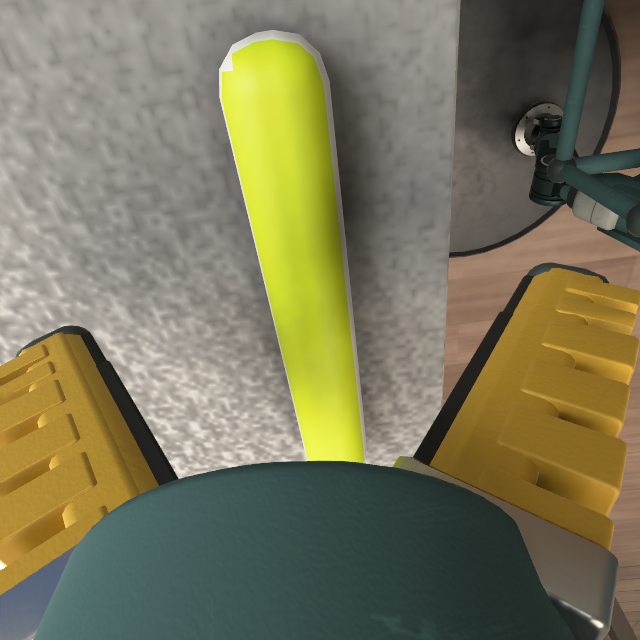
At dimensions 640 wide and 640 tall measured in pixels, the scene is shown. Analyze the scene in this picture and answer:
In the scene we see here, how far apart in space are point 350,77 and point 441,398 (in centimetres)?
13.6

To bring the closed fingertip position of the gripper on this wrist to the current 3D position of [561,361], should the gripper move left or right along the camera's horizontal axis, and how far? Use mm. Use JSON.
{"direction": "right", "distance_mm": 47}

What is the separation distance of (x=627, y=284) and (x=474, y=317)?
0.372 meters

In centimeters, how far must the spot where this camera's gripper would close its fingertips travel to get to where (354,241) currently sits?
4.4

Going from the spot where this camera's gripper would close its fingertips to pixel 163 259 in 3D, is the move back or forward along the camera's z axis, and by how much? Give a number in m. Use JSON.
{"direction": "forward", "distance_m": 0.028}

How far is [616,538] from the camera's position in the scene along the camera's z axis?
1774 mm

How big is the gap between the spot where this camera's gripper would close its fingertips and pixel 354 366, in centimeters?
3.9

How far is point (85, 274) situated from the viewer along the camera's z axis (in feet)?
0.489

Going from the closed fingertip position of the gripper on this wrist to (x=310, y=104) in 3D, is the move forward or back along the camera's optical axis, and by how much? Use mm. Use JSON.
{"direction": "back", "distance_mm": 20}

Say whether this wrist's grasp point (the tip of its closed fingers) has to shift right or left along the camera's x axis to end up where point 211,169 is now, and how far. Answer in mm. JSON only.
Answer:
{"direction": "left", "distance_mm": 30}

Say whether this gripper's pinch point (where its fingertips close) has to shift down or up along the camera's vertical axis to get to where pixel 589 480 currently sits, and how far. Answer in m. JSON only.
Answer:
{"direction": "down", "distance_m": 0.016}

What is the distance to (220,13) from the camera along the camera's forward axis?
10.6 cm

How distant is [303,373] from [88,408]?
0.075 metres

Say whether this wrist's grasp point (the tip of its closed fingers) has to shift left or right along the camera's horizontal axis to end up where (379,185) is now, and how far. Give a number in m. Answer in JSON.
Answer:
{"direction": "right", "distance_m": 0.022}

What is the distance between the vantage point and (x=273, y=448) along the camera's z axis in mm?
208

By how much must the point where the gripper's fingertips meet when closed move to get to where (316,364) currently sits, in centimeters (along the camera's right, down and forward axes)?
(0.2, 1.0, 2.5)

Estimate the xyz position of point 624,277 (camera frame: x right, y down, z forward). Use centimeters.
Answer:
(74.3, -10.4, 102.0)

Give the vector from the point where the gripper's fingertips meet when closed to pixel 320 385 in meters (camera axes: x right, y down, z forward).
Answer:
(0.004, 0.018, 0.031)

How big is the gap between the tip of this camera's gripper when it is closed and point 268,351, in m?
0.057

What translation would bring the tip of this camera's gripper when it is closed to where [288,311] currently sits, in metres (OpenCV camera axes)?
(-0.007, -0.008, 0.013)
